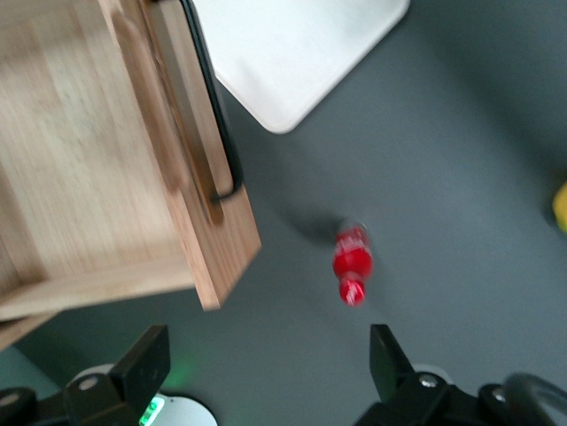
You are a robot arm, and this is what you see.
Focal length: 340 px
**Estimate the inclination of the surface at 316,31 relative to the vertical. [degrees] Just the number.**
90

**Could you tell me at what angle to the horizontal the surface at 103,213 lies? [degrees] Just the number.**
3

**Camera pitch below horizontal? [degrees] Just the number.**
71

